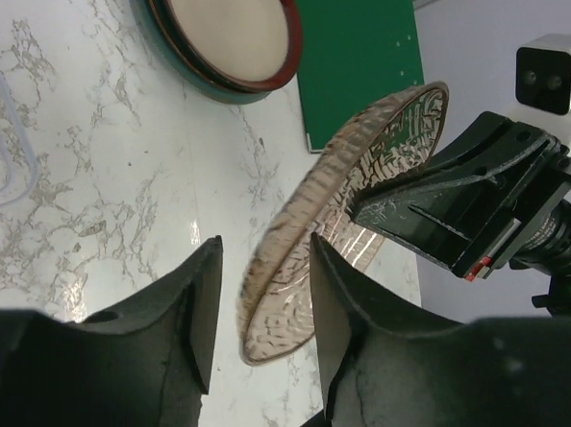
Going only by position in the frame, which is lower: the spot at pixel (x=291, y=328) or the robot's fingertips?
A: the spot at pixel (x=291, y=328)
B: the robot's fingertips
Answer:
A
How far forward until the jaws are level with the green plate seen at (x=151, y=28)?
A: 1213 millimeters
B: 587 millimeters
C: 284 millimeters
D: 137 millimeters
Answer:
C
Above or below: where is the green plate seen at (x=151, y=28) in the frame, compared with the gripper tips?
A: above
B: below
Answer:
A
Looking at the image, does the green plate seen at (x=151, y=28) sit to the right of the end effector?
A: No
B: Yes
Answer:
A
